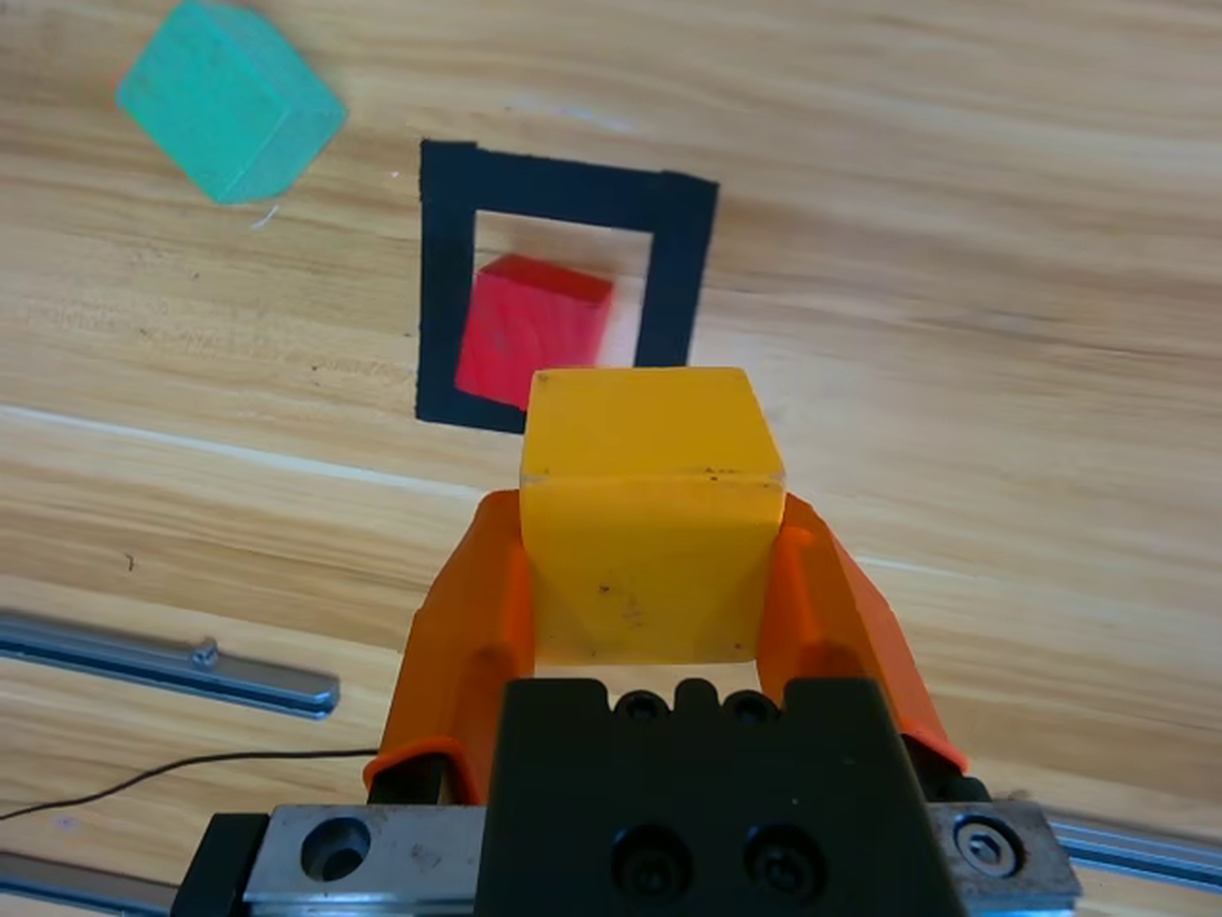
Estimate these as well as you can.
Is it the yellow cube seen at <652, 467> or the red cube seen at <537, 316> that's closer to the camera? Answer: The yellow cube is the nearer one.
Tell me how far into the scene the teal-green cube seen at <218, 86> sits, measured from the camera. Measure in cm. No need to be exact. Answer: Around 22 cm.
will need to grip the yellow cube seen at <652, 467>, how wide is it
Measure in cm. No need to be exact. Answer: 4 cm, roughly.
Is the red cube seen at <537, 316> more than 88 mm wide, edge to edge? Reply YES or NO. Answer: NO
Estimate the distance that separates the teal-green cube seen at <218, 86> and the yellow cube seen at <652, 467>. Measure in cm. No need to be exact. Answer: About 19 cm.
